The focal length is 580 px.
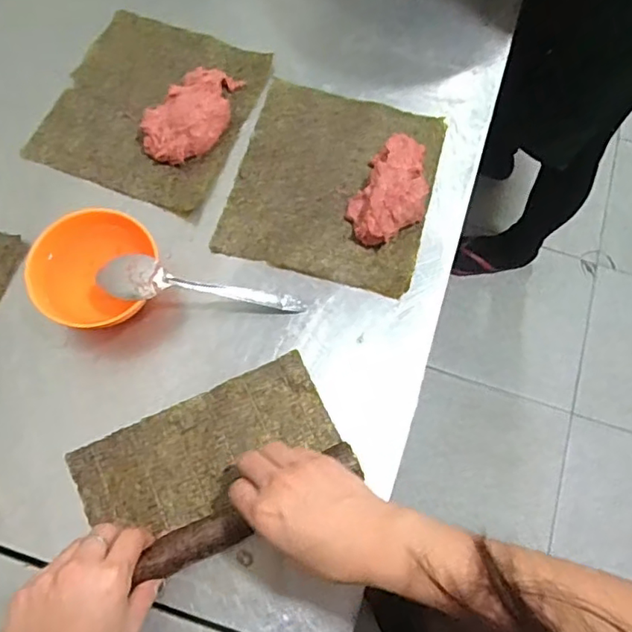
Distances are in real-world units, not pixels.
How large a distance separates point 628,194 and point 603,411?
61.5 cm

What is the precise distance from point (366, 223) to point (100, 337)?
25.4 centimetres

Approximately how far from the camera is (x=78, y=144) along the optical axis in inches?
22.35

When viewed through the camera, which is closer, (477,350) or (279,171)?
(279,171)

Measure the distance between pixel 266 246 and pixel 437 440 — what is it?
31.99 inches

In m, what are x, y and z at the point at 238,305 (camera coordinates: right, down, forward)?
(-0.068, -0.009, 0.509)

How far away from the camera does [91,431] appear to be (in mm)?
468

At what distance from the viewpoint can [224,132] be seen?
0.576 m

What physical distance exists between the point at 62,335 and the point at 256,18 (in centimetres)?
43.3

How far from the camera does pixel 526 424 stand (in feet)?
4.245

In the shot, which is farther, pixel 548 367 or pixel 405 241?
pixel 548 367

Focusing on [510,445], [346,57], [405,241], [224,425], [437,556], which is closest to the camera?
[437,556]

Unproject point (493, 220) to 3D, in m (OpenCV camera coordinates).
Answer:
(0.437, -0.233, 1.418)

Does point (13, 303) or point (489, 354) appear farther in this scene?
point (489, 354)

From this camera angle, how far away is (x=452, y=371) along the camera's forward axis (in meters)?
1.310

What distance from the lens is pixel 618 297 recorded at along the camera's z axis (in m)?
1.416

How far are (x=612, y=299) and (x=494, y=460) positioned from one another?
0.520 meters

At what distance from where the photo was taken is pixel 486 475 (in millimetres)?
1213

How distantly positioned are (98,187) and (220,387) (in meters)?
0.233

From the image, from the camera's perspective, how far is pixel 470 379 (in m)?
1.311

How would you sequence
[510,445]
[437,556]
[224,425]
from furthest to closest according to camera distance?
[510,445] → [224,425] → [437,556]

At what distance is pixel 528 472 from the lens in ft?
4.105

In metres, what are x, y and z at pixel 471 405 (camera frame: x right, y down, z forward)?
(0.343, 0.197, 1.275)
